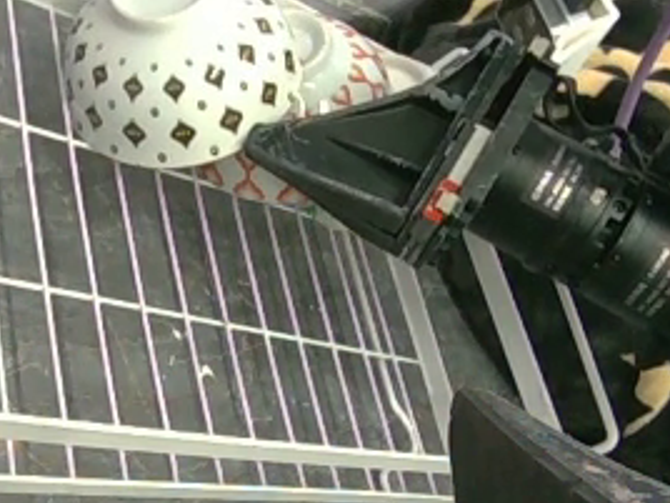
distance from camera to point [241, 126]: 17 in
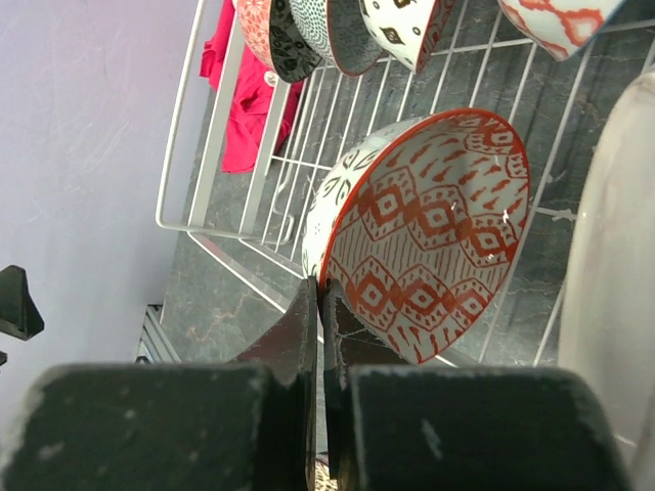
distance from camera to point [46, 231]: 26 in
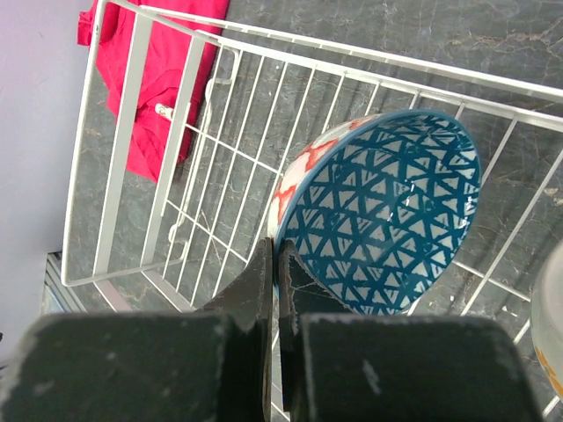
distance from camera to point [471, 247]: 9 in
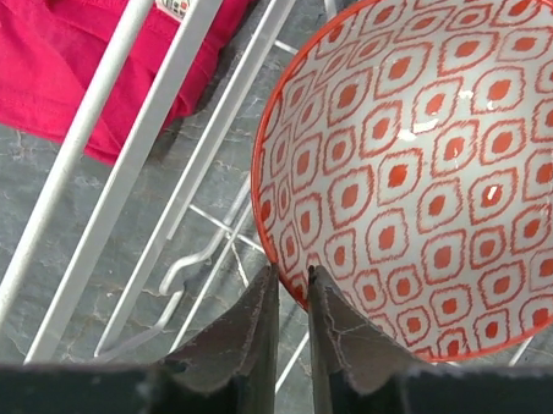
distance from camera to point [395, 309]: 6 in
